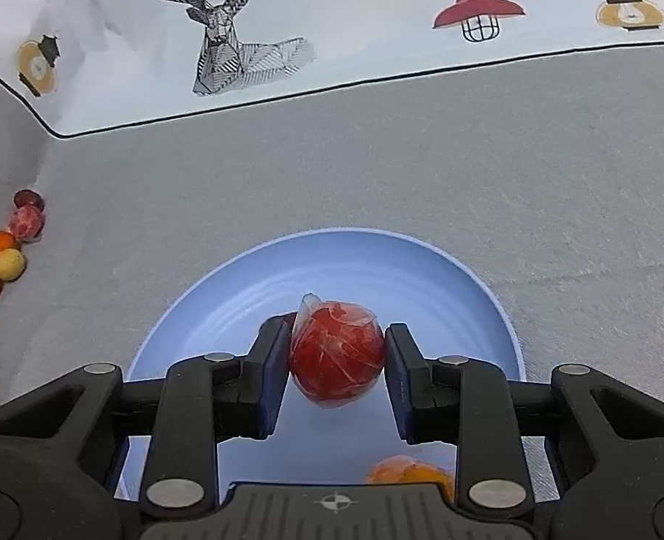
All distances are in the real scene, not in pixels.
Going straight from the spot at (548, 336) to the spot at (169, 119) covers 0.379 m.
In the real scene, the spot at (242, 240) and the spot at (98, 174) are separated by 0.191 m, point to point.
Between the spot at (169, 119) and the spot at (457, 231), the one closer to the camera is the spot at (457, 231).
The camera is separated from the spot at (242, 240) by 0.356 m.
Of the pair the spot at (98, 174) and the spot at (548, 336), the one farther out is the spot at (98, 174).
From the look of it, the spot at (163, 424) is 0.077 m from the camera.
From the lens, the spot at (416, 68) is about 0.416 m away.
